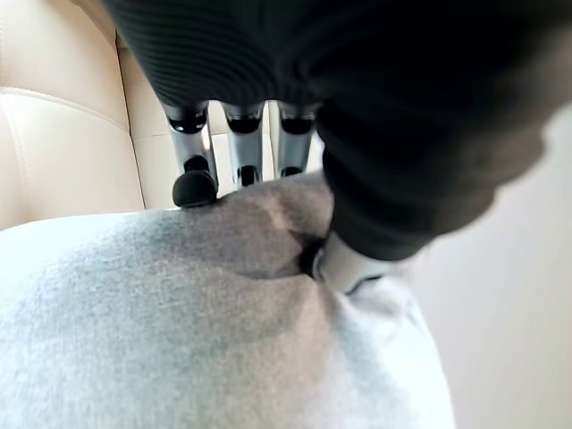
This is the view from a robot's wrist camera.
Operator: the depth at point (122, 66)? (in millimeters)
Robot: 565
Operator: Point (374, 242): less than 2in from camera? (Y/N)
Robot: N.
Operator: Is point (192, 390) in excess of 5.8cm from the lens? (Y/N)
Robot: Y.
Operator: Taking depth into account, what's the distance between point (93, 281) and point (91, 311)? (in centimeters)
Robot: 1.0
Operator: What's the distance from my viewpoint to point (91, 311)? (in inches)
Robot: 3.8
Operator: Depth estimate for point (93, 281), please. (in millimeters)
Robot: 99
